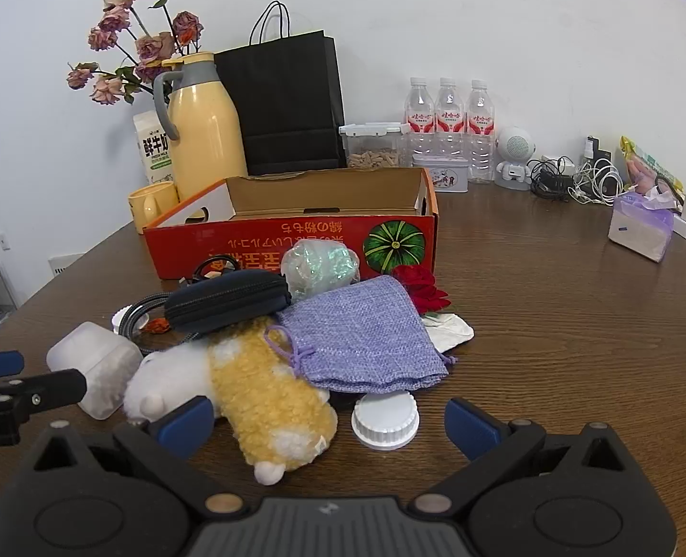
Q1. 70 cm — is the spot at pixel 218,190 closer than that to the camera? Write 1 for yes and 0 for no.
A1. 1

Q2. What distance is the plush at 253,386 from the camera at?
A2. Roughly 17.3 cm.

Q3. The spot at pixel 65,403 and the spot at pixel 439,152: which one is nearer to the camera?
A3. The spot at pixel 65,403.

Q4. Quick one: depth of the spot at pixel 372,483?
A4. Roughly 16.9 cm.

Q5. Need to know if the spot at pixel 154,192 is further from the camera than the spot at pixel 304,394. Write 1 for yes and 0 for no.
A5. 1

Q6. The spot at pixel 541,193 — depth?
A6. Roughly 63.6 cm.

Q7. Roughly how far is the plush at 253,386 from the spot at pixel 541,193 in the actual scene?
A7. Roughly 68.9 cm.

